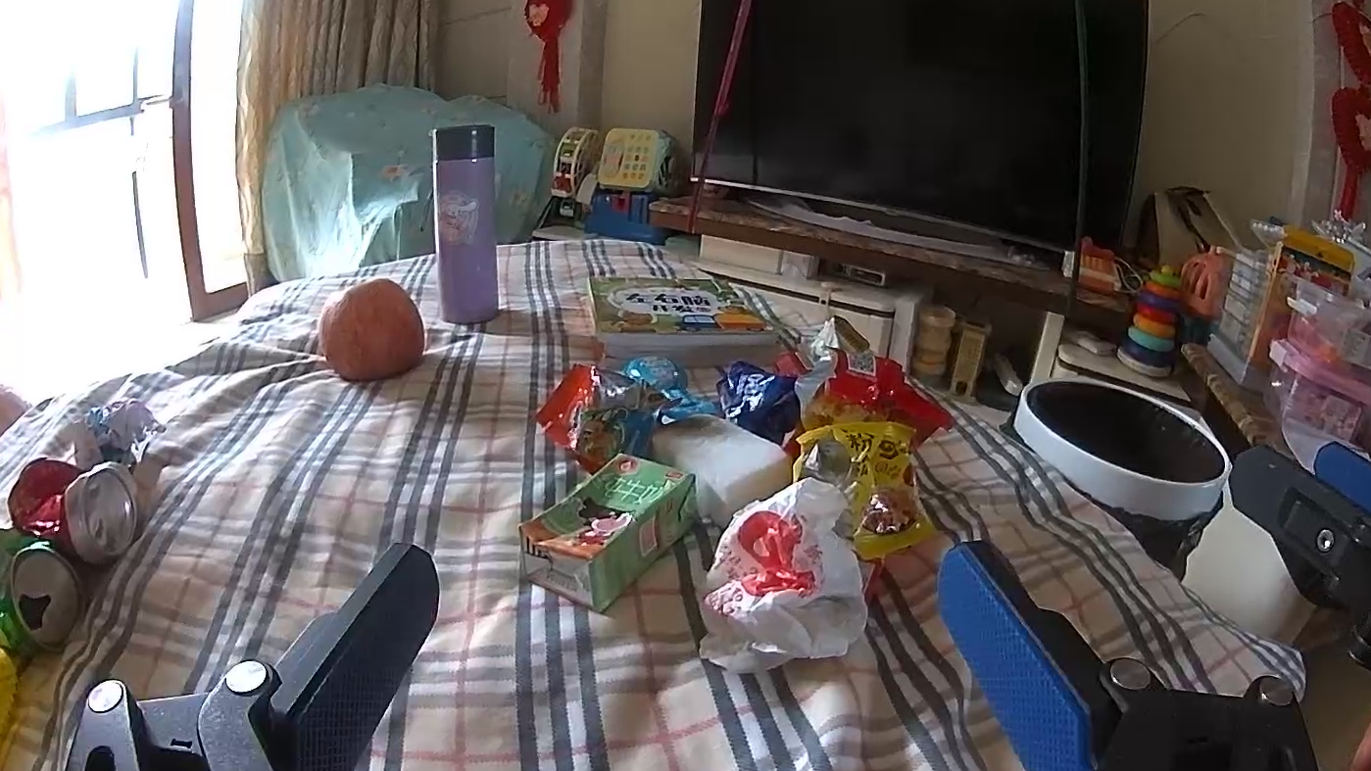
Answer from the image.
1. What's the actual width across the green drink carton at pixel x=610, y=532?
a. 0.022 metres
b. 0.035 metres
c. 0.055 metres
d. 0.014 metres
c
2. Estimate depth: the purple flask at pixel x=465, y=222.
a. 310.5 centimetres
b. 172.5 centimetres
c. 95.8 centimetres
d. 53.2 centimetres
d
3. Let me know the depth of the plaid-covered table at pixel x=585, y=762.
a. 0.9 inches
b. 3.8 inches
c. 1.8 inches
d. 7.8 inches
d
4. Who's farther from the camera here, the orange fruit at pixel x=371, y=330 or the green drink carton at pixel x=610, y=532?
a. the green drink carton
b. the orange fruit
b
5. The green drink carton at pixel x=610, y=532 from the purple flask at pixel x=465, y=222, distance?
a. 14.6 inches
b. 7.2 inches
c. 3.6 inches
a
